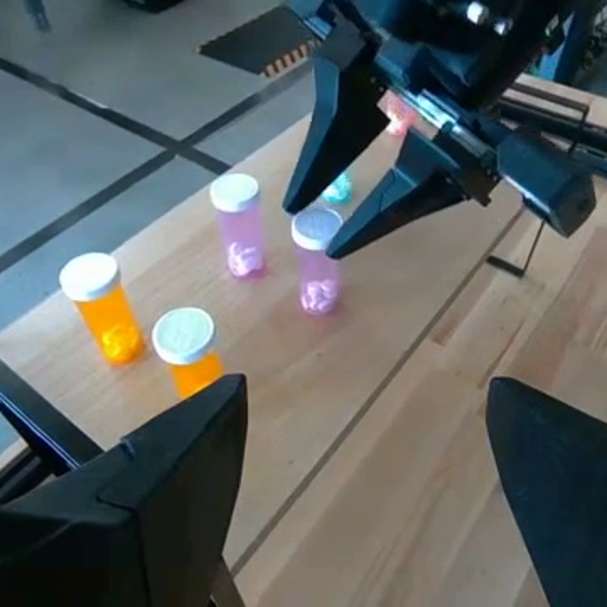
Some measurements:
1. How far ahead of the fingertips is the pink bottle at (233, 191), measured along the gripper's pointing direction (centimetres)? Number only.
20.7
2. Is the pink bottle at (233, 191) located at the right of the gripper, in this picture?
No.
3. Am I supposed to move up or down in my camera frame to point at the pink bottle at (233, 191)?
up
